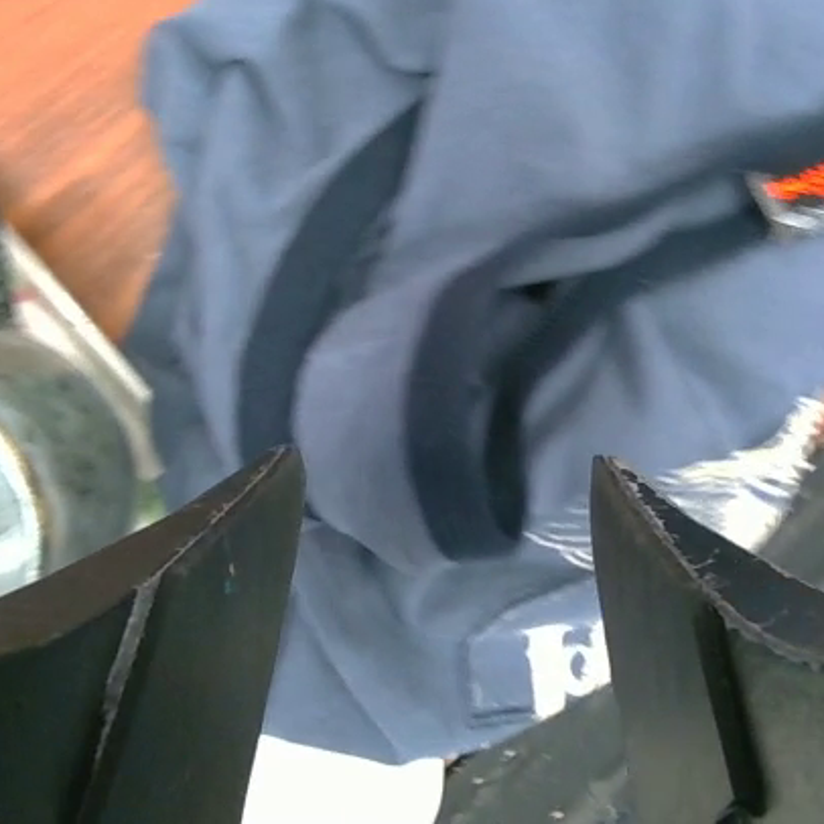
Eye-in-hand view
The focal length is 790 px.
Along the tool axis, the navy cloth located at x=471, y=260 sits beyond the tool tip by 0.055 metres.
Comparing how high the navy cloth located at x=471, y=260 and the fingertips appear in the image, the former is higher.
